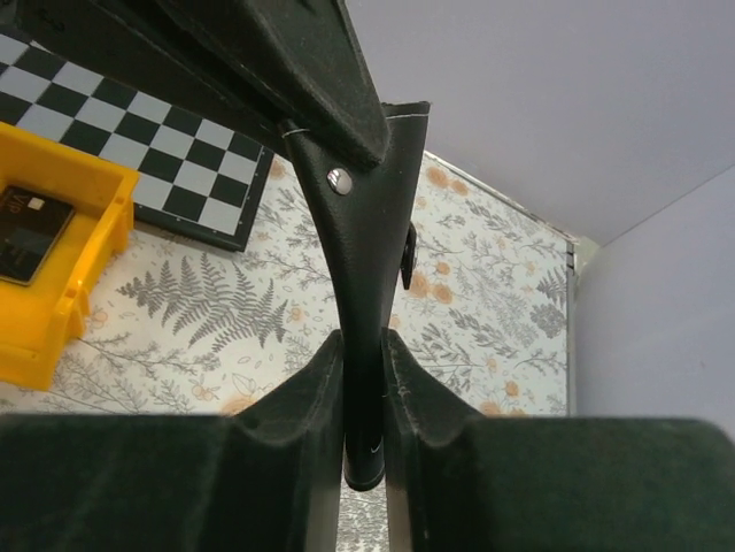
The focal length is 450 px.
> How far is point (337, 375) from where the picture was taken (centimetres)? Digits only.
10.4
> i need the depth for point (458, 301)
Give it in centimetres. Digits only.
58.0
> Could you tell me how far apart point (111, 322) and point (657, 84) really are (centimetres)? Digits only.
66.9
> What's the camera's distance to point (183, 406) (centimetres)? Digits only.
38.4
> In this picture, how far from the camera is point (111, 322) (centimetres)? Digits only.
38.9
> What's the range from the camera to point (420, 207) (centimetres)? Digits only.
63.2
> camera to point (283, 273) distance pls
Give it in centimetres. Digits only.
48.7
